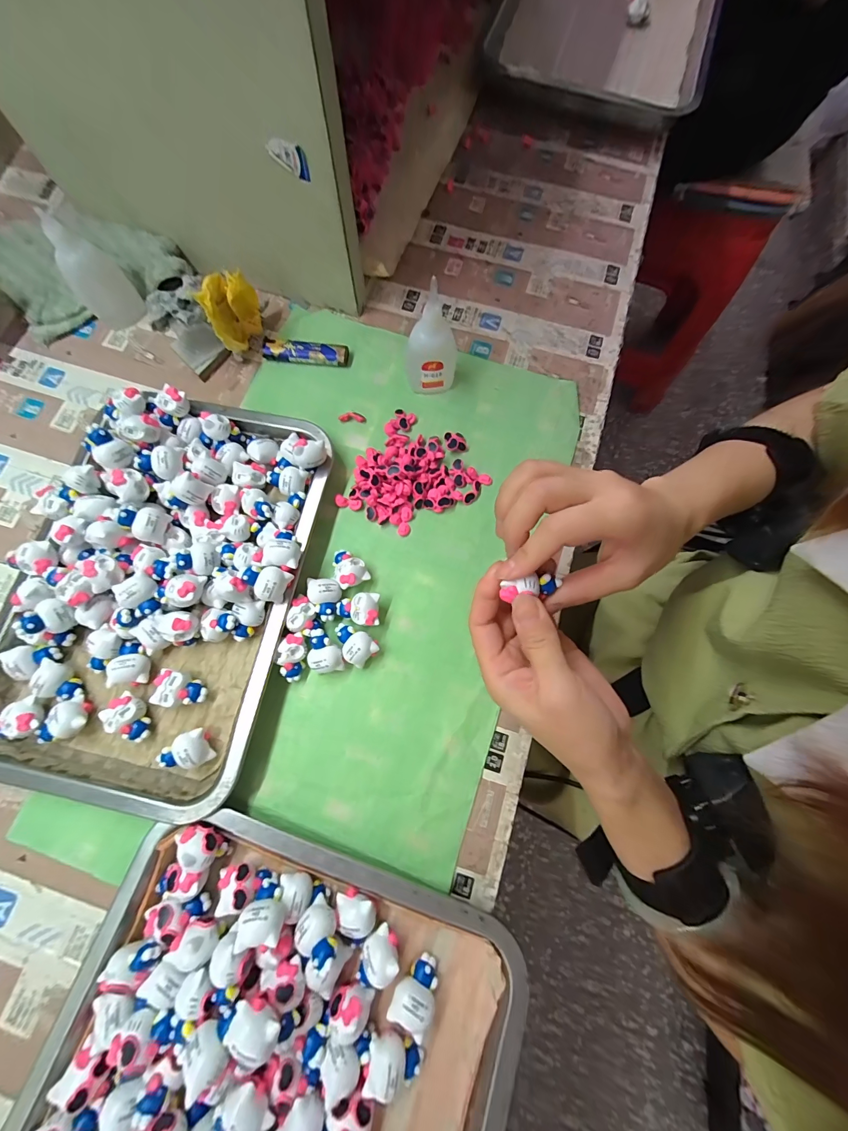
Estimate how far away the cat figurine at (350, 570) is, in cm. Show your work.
Endpoints: (346, 551), (346, 589)
Actual size: about 3.1 cm
Size in pixels = 589 - 551 = 38 px
Focal length: about 380 px
Distance = focal length * actual size / size in pixels = 380 * 3.1 / 38 = 31.0 cm
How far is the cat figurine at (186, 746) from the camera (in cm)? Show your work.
Endpoints: (156, 763), (210, 741)
Actual size: about 4.1 cm
Size in pixels = sqrt((210 - 156)^2 + (763 - 741)^2) = 58 px
Distance = focal length * actual size / size in pixels = 380 * 4.1 / 58 = 26.9 cm
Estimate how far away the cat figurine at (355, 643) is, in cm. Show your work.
Endpoints: (336, 628), (369, 661)
Actual size: about 3.6 cm
Size in pixels = sqrt((369 - 336)^2 + (661 - 628)^2) = 47 px
Distance = focal length * actual size / size in pixels = 380 * 3.6 / 47 = 29.1 cm
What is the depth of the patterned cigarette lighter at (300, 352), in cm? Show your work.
Endpoints: (261, 349), (350, 357)
Actual size: about 8.5 cm
Size in pixels = sqrt((350 - 261)^2 + (357 - 349)^2) = 89 px
Distance = focal length * actual size / size in pixels = 380 * 8.5 / 89 = 36.3 cm
